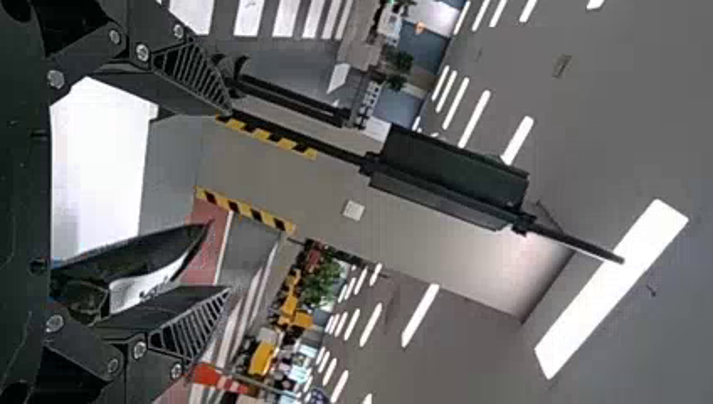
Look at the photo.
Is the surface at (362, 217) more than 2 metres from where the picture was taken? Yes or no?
Yes
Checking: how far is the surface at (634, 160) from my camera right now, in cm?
Around 222.7 centimetres.
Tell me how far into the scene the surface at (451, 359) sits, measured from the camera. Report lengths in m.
It's roughly 3.662 metres from the lens.
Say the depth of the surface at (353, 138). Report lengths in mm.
Maybe 2553 millimetres.
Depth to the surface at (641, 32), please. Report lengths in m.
About 2.618 metres from the camera.
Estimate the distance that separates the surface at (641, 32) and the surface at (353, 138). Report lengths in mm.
They're about 2231 millimetres apart.
